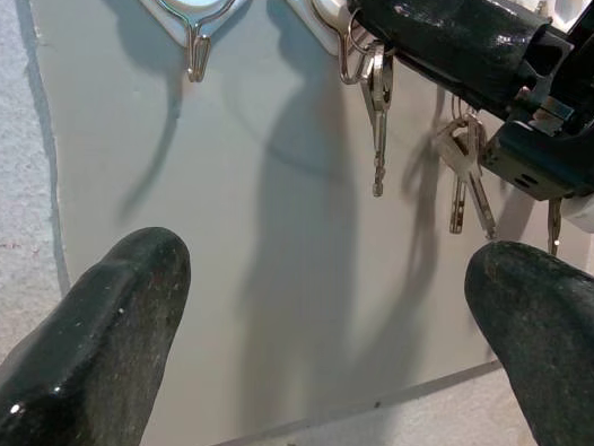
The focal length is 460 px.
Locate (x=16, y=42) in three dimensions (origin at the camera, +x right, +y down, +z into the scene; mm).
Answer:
(-89, -57, 143)

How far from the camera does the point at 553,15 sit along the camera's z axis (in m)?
0.215

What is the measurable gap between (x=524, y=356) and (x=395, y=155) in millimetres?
139

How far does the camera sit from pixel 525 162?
13.4cm

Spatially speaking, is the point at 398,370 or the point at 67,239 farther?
the point at 398,370

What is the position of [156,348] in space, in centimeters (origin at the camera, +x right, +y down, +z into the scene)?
(-2.5, 2.2, 8.1)

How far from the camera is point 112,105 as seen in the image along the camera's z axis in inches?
6.17

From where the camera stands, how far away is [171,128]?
16.6cm

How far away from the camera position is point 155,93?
161 mm

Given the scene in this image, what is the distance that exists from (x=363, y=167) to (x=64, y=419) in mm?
167

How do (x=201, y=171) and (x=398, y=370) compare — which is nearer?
(x=201, y=171)

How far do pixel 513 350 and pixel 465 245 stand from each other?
6.43 inches

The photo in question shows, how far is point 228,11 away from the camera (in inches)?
6.34

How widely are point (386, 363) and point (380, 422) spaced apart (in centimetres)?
3.8

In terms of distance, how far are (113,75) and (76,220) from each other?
0.172 feet

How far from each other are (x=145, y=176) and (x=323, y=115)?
0.247 ft

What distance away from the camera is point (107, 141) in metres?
0.159

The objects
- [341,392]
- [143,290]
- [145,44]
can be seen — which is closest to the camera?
[143,290]

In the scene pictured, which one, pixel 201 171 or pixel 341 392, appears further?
pixel 341 392

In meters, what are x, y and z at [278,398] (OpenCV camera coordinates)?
(-0.009, 0.082, 0.217)

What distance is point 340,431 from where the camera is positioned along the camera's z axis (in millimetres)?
240

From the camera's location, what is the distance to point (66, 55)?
5.85 inches

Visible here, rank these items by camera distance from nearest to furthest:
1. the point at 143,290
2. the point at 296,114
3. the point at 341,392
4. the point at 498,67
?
the point at 143,290 < the point at 498,67 < the point at 296,114 < the point at 341,392
